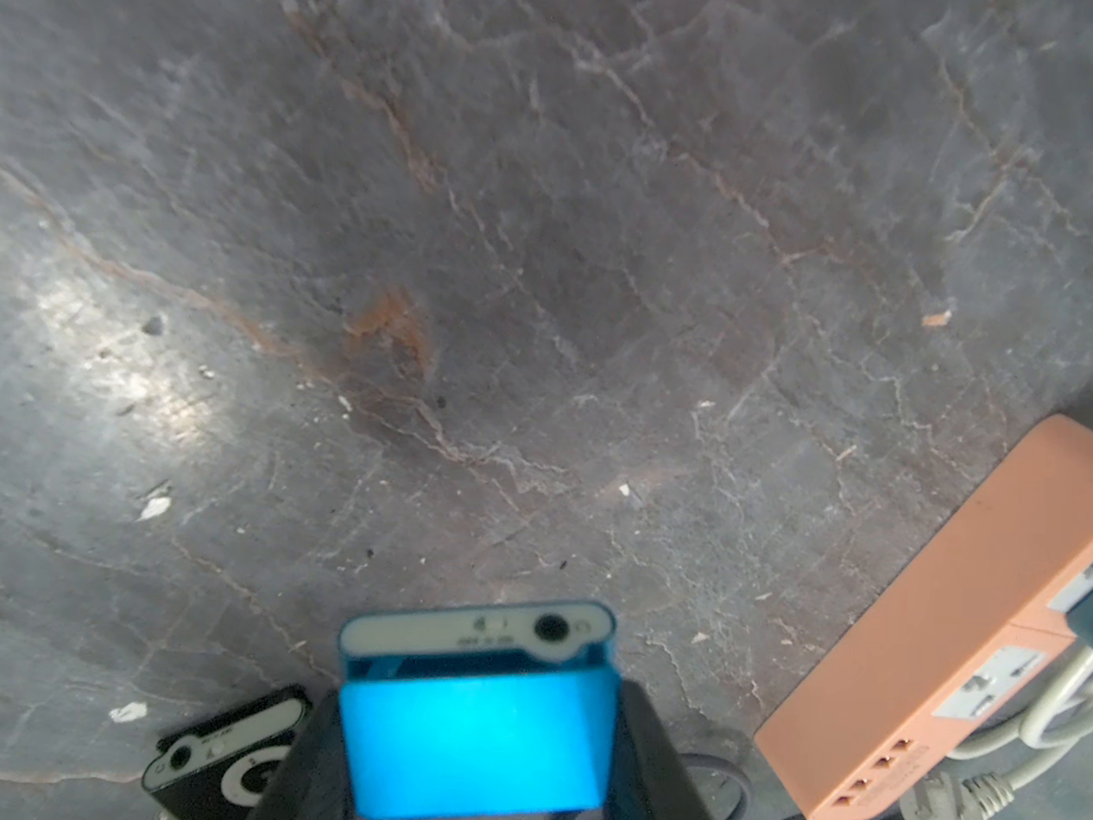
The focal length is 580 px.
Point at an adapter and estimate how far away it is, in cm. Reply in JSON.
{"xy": [962, 628], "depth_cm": 18.6}
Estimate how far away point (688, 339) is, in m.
0.127
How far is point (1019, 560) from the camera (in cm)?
17.8
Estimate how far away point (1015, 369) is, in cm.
16.6
